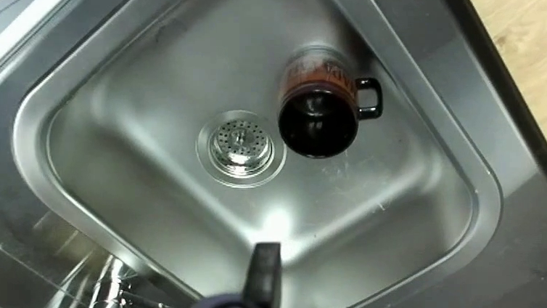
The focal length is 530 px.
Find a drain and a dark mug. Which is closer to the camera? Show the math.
Drain: at (239, 147), depth ≈ 71.0 cm
Dark mug: at (320, 117), depth ≈ 57.3 cm
Compare the depths: 57.3 < 71.0
Answer: dark mug
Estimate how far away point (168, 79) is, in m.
0.642
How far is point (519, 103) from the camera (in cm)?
53.4
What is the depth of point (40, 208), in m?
0.601
